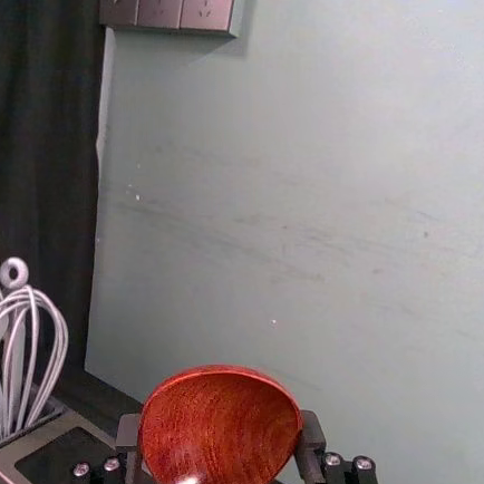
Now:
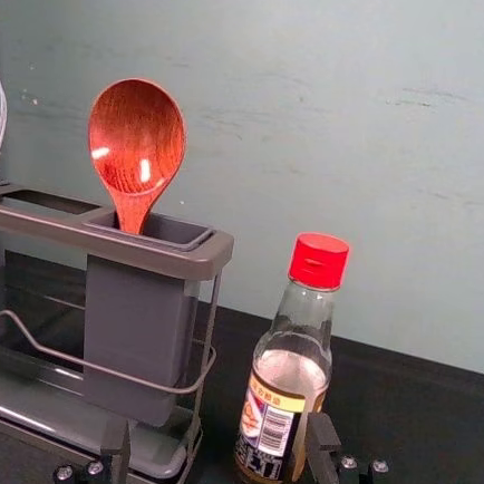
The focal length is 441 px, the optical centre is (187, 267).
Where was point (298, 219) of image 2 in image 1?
[408, 365]
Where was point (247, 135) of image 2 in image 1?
[356, 264]
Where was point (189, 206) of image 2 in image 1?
[281, 327]
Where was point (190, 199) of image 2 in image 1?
[283, 319]
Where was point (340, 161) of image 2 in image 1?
[470, 310]
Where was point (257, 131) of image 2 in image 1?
[368, 261]
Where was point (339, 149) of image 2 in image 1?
[469, 297]
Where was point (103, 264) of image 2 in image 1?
out of view
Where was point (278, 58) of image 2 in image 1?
[402, 187]
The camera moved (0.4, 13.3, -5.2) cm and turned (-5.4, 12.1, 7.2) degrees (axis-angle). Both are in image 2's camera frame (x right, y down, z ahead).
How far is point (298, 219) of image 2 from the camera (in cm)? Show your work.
Match in image 1: (408, 365)
Lens distortion: small
Without the rotation = (408, 365) rotated by (5.4, -12.1, -7.2) degrees = (306, 296)
Shift in y = 296 - 219 = 77 px
Pixels from centre = 296 - 267 = 29 px
Depth = (focal length × move down - pixels from centre × move ahead) / shift = (441 × 13.3 - 29 × (-5.2)) / 77 = (5865.3 - (-150.8)) / 77 = 6016.1 / 77 = 78.1 cm
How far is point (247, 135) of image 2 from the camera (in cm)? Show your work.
Match in image 1: (356, 264)
Lens distortion: small
Without the rotation = (356, 264) rotated by (5.4, -12.1, -7.2) degrees = (253, 209)
Shift in y = 209 - 135 = 74 px
Pixels from centre = 209 - 267 = -58 px
Depth = (focal length × move down - pixels from centre × move ahead) / shift = (441 × 13.3 - (-58) × (-5.2)) / 74 = (5865.3 - 301.6) / 74 = 5563.7 / 74 = 75.2 cm
